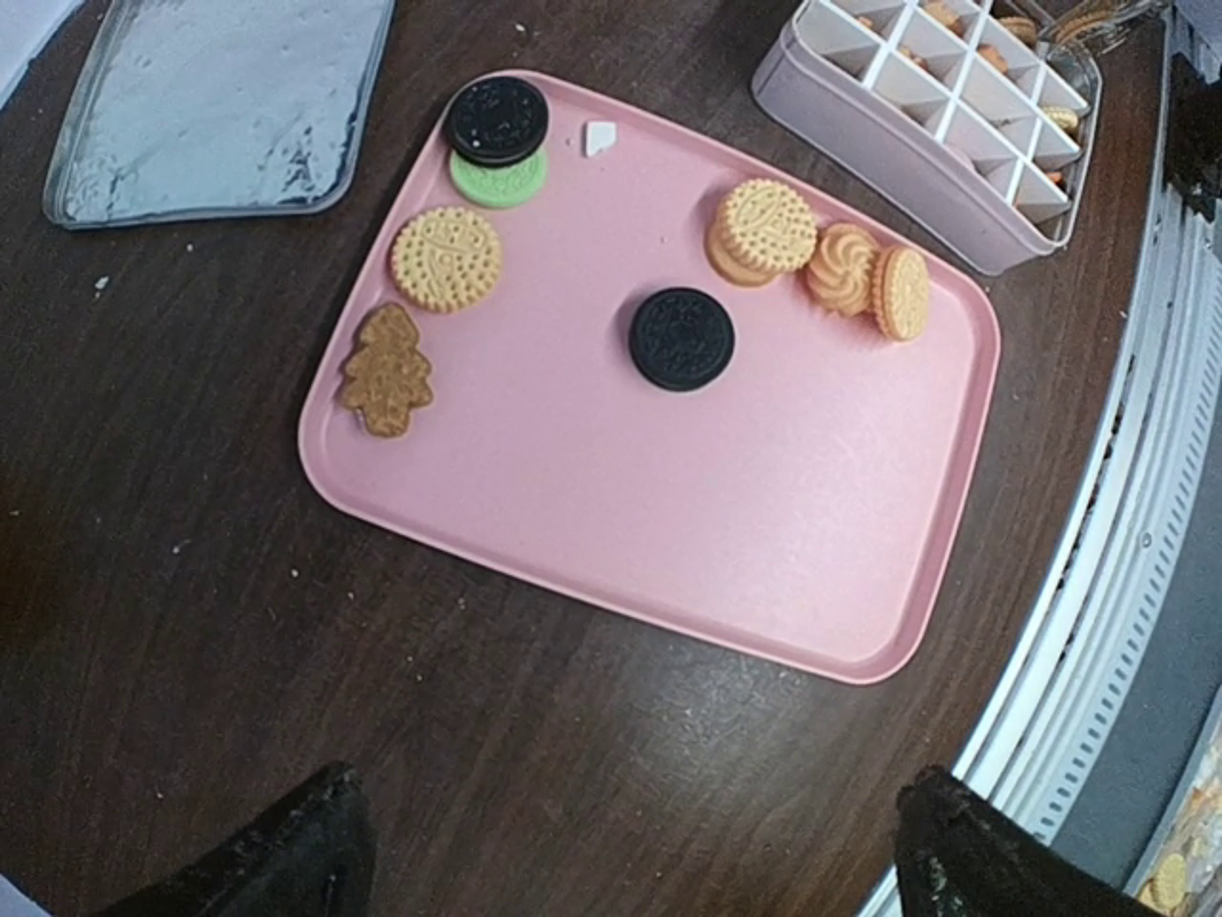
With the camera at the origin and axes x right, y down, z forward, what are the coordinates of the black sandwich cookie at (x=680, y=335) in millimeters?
(23, -62, 272)
